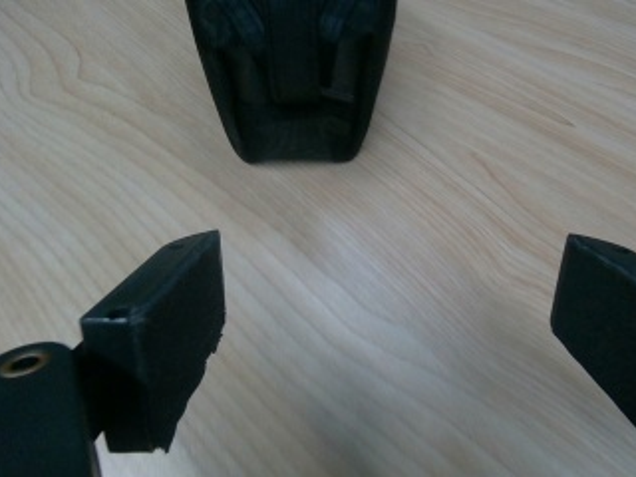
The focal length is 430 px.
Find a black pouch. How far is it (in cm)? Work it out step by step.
Position in the image: (291, 52)
Opposite edges: (209, 81), (380, 81)
Size in pixels = 380 - 209 = 171 px
True size ≈ 6.8 cm
Distance from the camera = focal length · true size / size in pixels = 430 · 6.8 / 171 = 17.1 cm
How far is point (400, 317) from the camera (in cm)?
15.7
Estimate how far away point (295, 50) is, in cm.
15.8
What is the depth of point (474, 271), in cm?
17.0
